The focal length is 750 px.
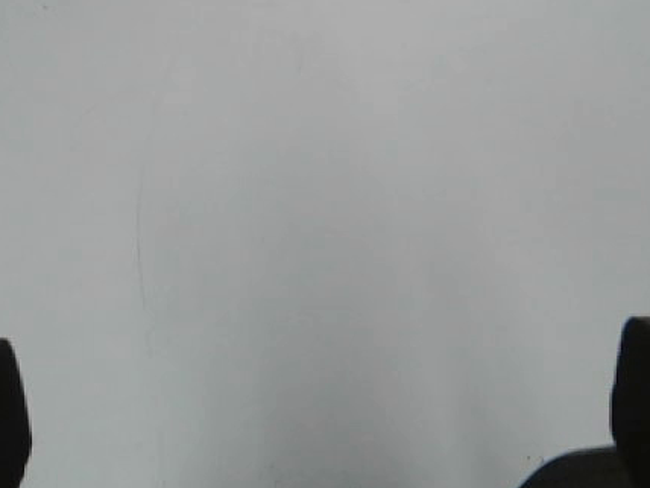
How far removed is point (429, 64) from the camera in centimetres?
42.0

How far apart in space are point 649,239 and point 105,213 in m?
0.271

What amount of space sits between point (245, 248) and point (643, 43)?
258 millimetres

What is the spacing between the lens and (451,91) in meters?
0.412

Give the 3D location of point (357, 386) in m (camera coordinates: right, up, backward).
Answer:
(0.015, -0.064, -0.338)

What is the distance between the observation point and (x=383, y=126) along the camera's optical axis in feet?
1.316

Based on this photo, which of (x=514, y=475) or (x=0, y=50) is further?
(x=0, y=50)

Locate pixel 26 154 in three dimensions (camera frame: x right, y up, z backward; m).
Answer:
(-0.154, 0.046, -0.387)

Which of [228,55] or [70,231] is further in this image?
[228,55]

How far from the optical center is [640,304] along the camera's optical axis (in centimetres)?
36.0

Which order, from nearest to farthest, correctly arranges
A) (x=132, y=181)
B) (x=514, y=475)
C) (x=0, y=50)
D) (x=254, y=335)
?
(x=514, y=475) < (x=254, y=335) < (x=132, y=181) < (x=0, y=50)

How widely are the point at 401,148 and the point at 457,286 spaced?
0.270 ft

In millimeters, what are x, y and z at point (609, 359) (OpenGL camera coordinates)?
(131, -53, -349)

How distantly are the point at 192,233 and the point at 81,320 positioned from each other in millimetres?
66

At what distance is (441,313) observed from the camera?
0.355 meters

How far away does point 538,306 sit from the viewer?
1.177ft

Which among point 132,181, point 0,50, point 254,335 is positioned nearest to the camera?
point 254,335

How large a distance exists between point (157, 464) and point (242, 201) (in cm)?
13.2

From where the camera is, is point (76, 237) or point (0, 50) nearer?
point (76, 237)

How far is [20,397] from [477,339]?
0.260 metres

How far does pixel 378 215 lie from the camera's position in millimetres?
378

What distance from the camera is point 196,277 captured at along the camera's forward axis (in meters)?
0.360

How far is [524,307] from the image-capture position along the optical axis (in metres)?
0.358
